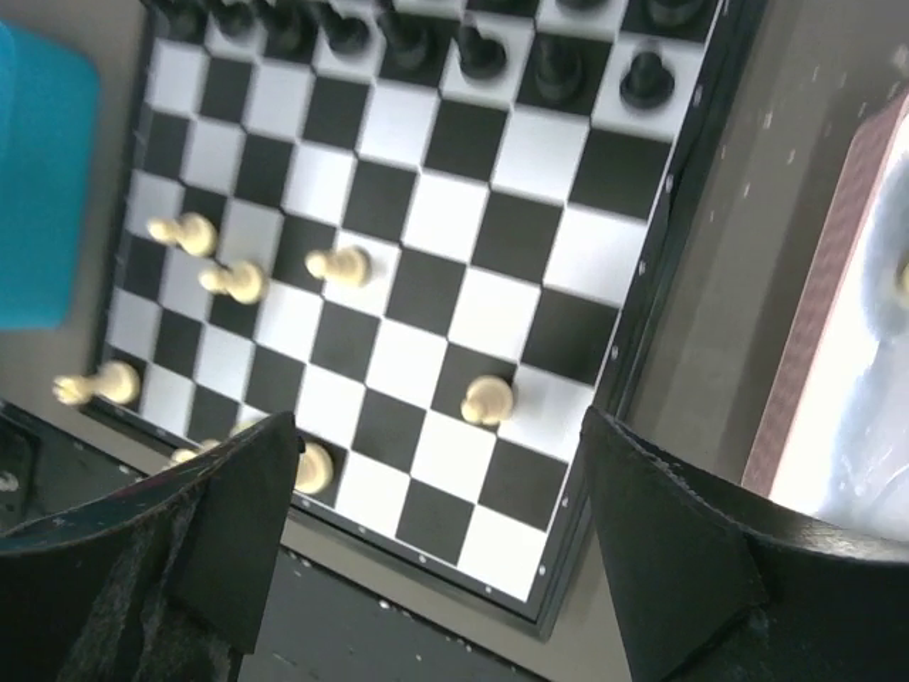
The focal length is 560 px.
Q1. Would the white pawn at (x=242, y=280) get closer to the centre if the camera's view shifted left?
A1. yes

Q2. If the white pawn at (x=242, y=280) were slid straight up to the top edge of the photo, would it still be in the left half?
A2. yes

